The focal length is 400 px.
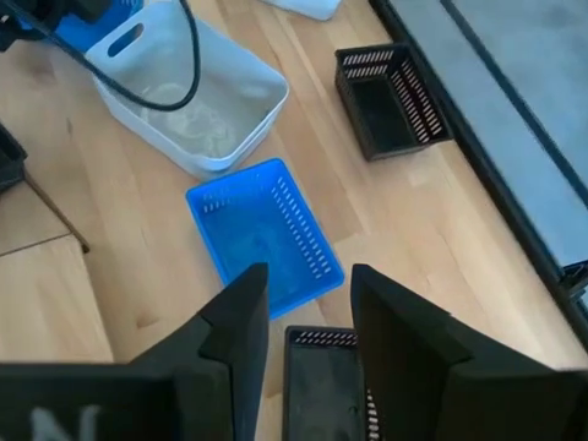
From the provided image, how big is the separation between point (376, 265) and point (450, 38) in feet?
6.522

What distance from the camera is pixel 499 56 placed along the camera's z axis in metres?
2.099

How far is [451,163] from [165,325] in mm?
435

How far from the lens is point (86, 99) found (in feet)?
1.511

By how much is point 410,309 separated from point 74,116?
0.486m

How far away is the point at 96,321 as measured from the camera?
348mm

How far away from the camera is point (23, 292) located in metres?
0.335

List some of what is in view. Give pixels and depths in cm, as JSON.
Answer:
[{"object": "black basket", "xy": [325, 366], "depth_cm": 41.7}]

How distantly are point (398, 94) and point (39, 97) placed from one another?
473mm

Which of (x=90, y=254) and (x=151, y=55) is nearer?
(x=90, y=254)

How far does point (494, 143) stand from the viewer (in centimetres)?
187.5

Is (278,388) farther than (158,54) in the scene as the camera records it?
No

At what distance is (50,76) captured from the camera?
0.460m

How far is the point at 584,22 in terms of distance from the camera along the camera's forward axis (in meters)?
2.368

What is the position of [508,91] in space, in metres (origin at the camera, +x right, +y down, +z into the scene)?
(1.064, -0.642, 2.018)

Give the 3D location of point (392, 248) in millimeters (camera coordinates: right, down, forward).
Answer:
(122, 34, 501)

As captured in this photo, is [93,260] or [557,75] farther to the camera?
[557,75]

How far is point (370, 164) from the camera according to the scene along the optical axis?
21.06 inches
